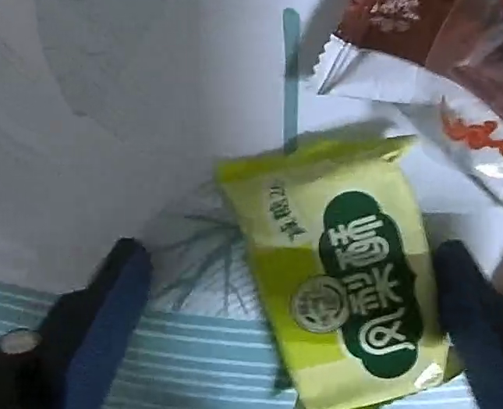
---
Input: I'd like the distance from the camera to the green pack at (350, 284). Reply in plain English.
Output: The camera sees the green pack at (350, 284) at a depth of 4.1 inches.
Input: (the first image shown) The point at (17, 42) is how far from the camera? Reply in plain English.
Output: In camera coordinates, the point at (17, 42) has a depth of 5.0 inches.
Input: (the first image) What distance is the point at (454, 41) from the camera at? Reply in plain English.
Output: The range from the camera to the point at (454, 41) is 3.9 inches.
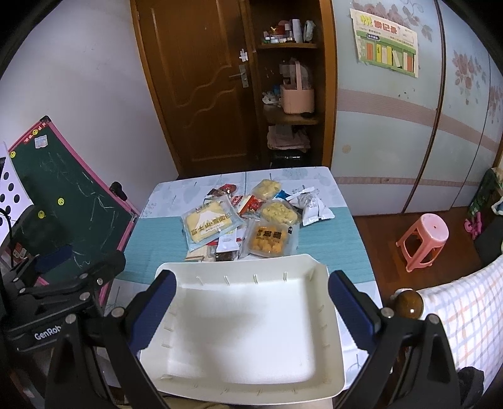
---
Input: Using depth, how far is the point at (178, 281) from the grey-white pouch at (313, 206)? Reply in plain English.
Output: The straight-line distance between the point at (178, 281) and the grey-white pouch at (313, 206) is 13.9 inches.
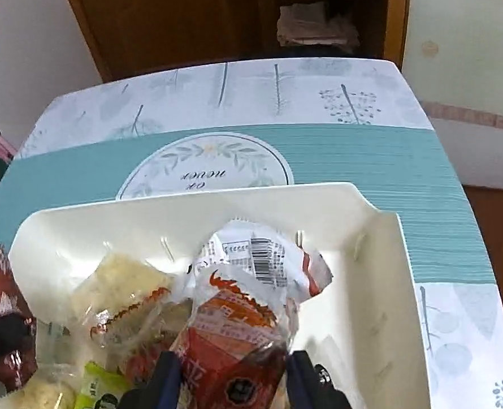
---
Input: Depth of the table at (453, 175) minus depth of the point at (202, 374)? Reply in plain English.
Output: The table at (453, 175) is more remote from the camera than the point at (202, 374) by 10.2 inches.
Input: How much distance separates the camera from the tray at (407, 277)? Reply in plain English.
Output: The range from the camera to the tray at (407, 277) is 7.7 inches.
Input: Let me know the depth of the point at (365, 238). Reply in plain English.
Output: The camera is separated from the point at (365, 238) by 10.8 inches.
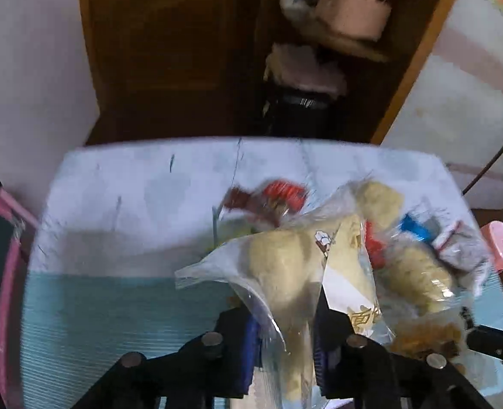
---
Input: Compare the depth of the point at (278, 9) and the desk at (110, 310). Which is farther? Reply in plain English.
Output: Comparing the desk at (110, 310) and the point at (278, 9), the more distant object is the point at (278, 9).
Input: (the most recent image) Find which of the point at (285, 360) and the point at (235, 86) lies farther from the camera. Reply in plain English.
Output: Between the point at (285, 360) and the point at (235, 86), the object deeper in the scene is the point at (235, 86).
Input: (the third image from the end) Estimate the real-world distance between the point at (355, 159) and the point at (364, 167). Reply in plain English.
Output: distance from the point at (355, 159) to the point at (364, 167) is roughly 3.4 inches
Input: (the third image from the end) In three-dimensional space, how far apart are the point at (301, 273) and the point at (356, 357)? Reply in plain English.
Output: Between the point at (301, 273) and the point at (356, 357), the distance is 8.4 inches.
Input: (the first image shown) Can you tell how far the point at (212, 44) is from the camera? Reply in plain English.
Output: The point at (212, 44) lies at roughly 4.9 inches from the camera.
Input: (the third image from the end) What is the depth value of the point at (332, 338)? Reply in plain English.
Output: The point at (332, 338) sits 9.4 inches from the camera.
